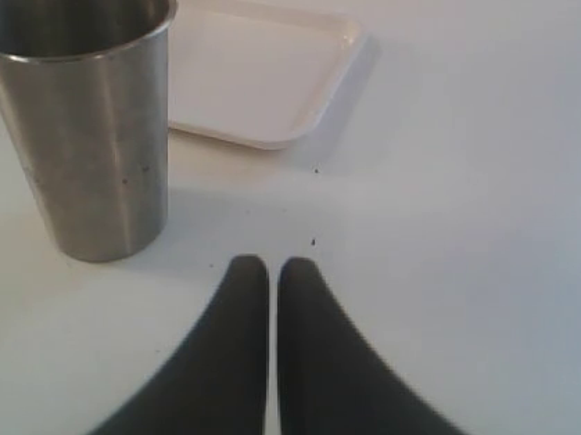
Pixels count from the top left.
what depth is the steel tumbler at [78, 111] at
26.2 cm.
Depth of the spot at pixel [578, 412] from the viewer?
28.4 cm.
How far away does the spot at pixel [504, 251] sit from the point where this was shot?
34.9 cm.
